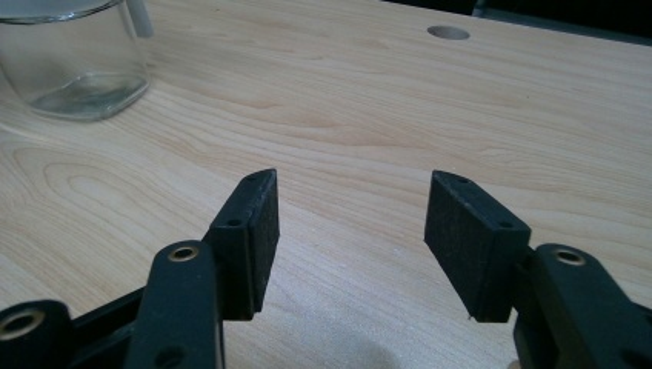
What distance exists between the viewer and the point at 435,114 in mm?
256

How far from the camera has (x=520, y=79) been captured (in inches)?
12.21

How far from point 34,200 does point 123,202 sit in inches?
1.83

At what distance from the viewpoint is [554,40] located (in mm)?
393

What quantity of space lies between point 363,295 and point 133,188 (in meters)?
0.138

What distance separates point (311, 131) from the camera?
0.232 meters

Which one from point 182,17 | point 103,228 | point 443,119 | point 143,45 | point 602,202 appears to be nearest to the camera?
point 103,228

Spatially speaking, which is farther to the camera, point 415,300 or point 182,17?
point 182,17

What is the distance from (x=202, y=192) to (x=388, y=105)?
0.513 feet

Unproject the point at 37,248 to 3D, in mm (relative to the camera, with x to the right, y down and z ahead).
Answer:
(-134, 30, 154)

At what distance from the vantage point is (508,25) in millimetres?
429

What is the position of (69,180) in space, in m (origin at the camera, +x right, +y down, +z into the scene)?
(-0.145, -0.002, 0.188)

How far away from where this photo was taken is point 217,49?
13.08 inches

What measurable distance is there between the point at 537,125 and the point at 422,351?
20.5 centimetres

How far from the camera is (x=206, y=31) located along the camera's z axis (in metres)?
0.369

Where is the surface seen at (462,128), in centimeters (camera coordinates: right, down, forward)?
(9.9, -4.1, 24.3)

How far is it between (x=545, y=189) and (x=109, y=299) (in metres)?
0.233

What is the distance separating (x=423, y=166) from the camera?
0.208m

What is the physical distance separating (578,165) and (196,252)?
0.804 feet

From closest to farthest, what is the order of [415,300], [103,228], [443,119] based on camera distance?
[415,300] → [103,228] → [443,119]

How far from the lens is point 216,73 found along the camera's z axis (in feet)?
0.965

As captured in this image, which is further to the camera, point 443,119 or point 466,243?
point 443,119

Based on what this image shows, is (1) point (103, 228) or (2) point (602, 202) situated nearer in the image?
(1) point (103, 228)
